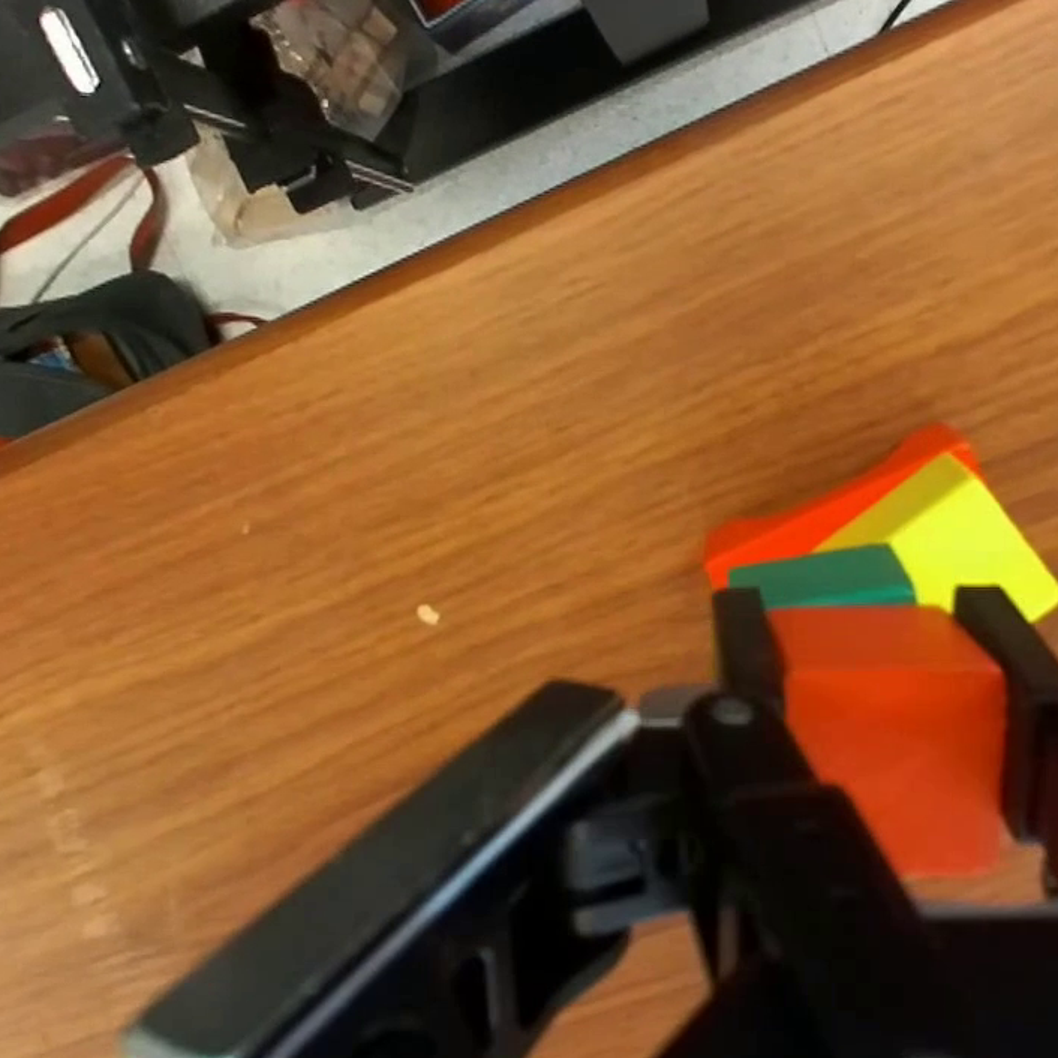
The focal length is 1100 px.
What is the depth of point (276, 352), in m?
0.266
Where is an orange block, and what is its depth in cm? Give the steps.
Position in the image: (863, 489)
Opposite edges: (705, 567), (965, 444)
Size in the image = sqrt((965 - 705)^2 + (567 - 444)^2) = 288 px
Actual size ≈ 6.2 cm
Depth = focal length * actual size / size in the image = 1100 * 6.2 / 288 = 23.7 cm
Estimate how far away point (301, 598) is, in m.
0.275
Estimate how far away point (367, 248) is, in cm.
105.5
